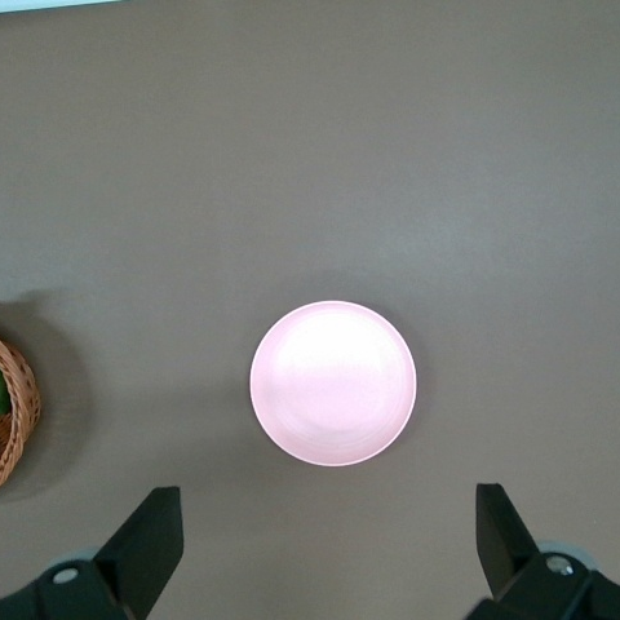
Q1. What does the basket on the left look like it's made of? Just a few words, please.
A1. Woven wicker or something similar

Q2. Report the depth value at the pink plate @ (335, 381).
A2. 60.9 cm.

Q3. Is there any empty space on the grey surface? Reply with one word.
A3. Yes

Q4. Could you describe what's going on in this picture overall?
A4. A round, pale pink plate sits on a plain grey surface, seen from above. Part of a woven basket with something green inside shows at the left edge, and two dark gripper fingers reach in from the bottom corners.

